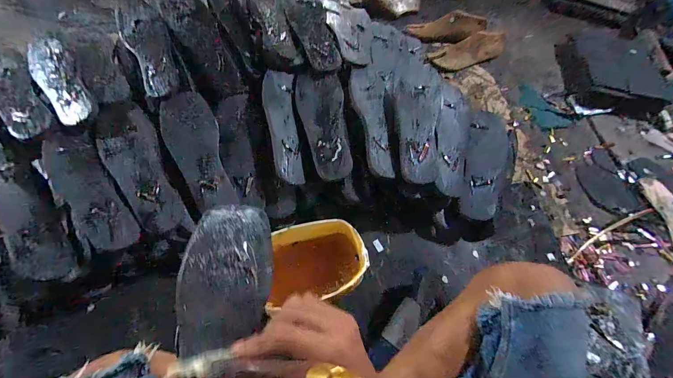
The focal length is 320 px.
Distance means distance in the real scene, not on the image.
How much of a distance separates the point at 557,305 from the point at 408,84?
0.464 metres

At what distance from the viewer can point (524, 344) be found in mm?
396

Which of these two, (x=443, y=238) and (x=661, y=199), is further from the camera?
(x=661, y=199)

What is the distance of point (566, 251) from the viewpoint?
65.3 centimetres

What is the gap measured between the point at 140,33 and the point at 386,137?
1.721 ft

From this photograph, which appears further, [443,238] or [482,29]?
[482,29]

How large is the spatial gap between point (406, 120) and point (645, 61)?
79.0cm

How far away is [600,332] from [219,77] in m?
0.846

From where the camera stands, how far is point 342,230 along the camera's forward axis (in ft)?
1.835

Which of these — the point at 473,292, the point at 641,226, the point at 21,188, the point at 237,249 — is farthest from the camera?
the point at 641,226

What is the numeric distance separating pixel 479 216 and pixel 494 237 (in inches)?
1.97

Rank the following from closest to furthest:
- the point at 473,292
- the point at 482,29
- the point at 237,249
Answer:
1. the point at 237,249
2. the point at 473,292
3. the point at 482,29

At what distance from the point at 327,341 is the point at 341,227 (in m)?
0.316

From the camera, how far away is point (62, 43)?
1.936 ft

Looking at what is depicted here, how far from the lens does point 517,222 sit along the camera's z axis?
0.654 meters

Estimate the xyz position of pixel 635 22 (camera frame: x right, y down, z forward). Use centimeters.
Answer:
(85.5, -47.5, 92.0)

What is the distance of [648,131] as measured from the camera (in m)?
0.796

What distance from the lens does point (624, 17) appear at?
0.949m

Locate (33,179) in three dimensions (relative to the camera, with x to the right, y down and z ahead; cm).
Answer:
(-50.3, -1.7, 51.7)

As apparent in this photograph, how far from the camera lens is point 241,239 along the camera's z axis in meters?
0.323

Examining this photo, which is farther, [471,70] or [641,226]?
[471,70]

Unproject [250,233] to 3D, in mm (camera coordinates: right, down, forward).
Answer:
(-91, 47, 331)

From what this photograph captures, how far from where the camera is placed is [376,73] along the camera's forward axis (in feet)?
2.269
